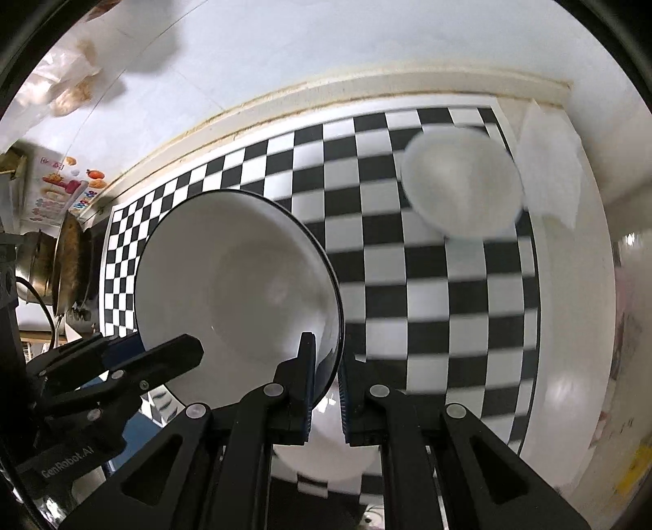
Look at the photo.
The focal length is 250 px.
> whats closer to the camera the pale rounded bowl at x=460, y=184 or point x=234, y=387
Point x=234, y=387.
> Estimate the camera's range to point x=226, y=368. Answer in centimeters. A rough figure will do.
~15 cm.
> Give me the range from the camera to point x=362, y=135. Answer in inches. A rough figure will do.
~11 in.
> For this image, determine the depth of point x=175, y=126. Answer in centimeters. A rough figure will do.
~33 cm.
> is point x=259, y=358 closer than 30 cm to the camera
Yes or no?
Yes.
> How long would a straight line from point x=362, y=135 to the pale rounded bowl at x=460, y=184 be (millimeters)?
~155 mm.
